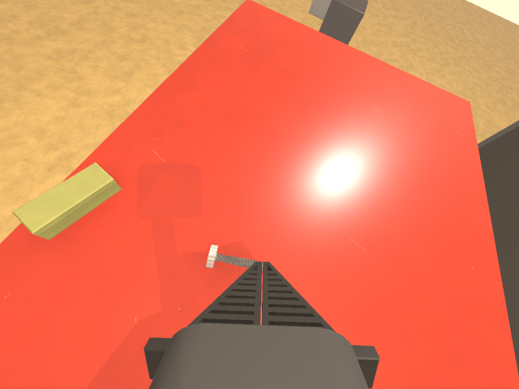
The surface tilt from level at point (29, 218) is 0°.
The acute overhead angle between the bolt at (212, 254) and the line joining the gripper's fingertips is 8°.
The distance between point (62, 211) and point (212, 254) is 14.9 centimetres.
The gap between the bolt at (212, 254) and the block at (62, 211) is 12.6 centimetres.
